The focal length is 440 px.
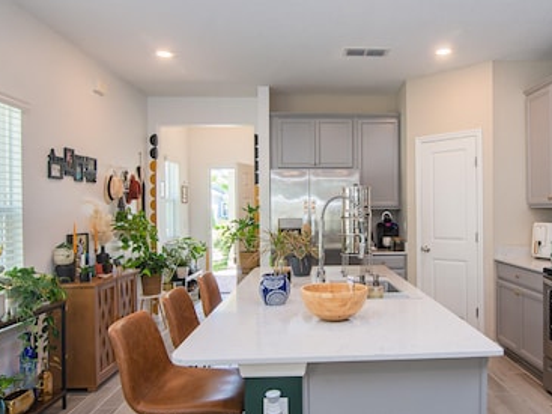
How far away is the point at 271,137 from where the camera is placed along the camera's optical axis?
205 inches

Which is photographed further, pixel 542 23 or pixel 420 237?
pixel 420 237

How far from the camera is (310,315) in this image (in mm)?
2033

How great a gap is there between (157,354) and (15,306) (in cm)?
116

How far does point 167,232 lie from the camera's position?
7459 millimetres

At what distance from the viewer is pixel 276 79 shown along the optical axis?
484cm

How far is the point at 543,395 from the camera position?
2915mm

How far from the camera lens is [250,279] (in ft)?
10.7

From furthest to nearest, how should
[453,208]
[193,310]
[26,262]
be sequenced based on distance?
1. [453,208]
2. [26,262]
3. [193,310]

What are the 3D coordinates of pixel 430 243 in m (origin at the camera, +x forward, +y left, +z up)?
(4.40, -1.62, -0.38)

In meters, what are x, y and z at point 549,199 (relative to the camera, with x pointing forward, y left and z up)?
(3.48, -2.33, 0.06)

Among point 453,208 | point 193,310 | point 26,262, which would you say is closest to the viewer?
point 193,310

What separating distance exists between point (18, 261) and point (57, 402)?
1.04 meters

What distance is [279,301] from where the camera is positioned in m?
2.27

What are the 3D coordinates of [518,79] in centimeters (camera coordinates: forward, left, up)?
(390, -228, 120)

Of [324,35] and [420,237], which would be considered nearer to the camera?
[324,35]

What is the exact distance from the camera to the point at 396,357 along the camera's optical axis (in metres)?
1.42

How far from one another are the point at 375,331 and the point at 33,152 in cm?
286

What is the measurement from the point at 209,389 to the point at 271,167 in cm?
343

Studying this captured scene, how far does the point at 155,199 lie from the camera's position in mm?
5633

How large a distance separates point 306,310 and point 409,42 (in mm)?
2553

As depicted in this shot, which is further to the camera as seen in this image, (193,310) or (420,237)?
(420,237)

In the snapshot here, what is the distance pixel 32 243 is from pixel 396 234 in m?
3.46
